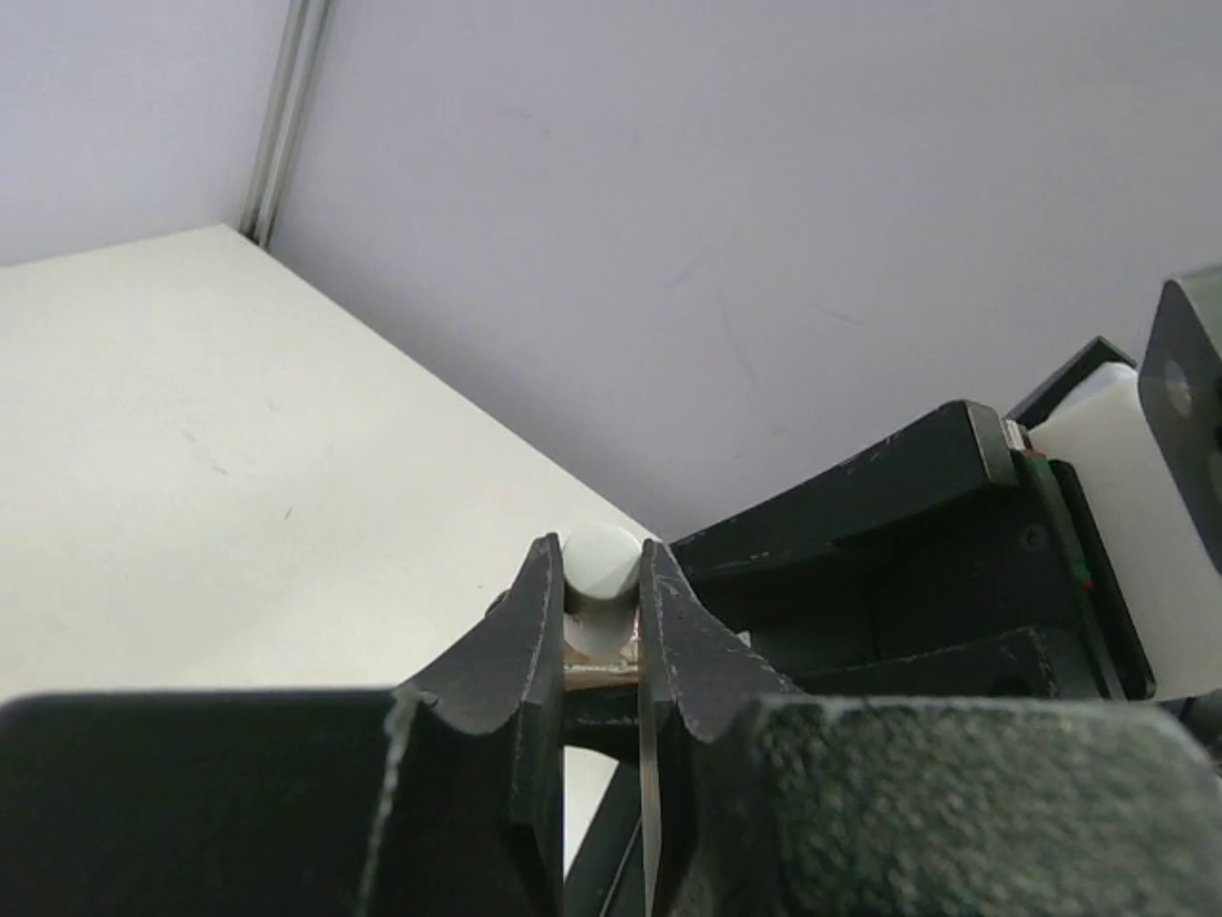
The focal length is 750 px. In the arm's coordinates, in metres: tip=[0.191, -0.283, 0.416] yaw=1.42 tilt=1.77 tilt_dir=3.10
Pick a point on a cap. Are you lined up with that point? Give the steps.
Cap: at (602, 560)
Where the gripper would land if it went straight down: below the image
Gap right in the image: about -0.005 m
Gap up in the image: about -0.010 m, after correcting for the viewing angle (in raw pixels, the point is above the landing spot)
Image right, in the arm's axes = (cos(yaw), sin(yaw)) = (cos(1.42), sin(1.42)) = (0.150, 0.989)
Image up, in the arm's axes = (-sin(yaw), cos(yaw)) = (-0.989, 0.150)
Move = gap right * image right + gap up * image up = -0.005 * (0.150, 0.989) + (-0.010) * (-0.989, 0.150) = (0.009, -0.006) m
New position = tip + move = (0.191, -0.283) + (0.009, -0.006) = (0.200, -0.289) m
Distance to move = sqrt(0.009^2 + (-0.006)^2) = 0.011 m
Lined up (within 0.02 m)? 0.011 < 0.02, so yes
